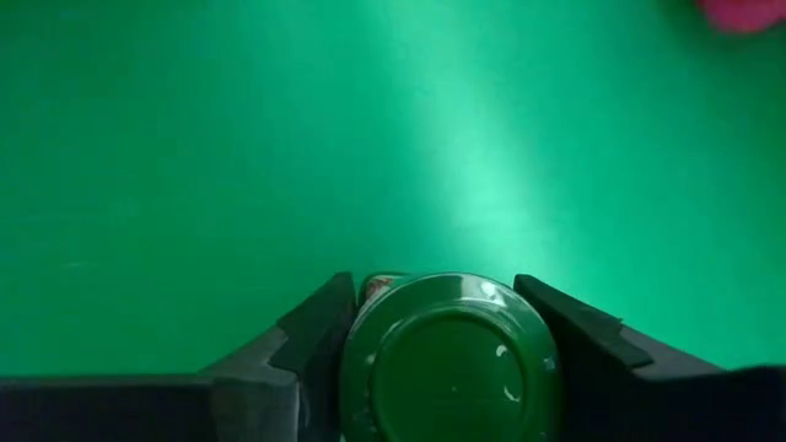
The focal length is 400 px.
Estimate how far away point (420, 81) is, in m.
0.20
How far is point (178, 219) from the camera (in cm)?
19.6
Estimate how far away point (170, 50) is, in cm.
20.6
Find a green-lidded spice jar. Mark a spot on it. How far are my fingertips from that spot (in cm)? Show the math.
Where the fingertips would meet: pixel (436, 292), depth ≈ 10.9 cm
Green-lidded spice jar: pixel (451, 376), depth ≈ 7.4 cm
Forward = object depth - fingertip depth = 7.4 - 10.9 = -3.5 cm
Right of the fingertips ≈ -0.1 cm
Down from the fingertips ≈ 1.0 cm
Straight-line distance = √(forward² + right² + down²) = √((-3.5)² + (-0.1)² + 1.0²) = 3.6 cm
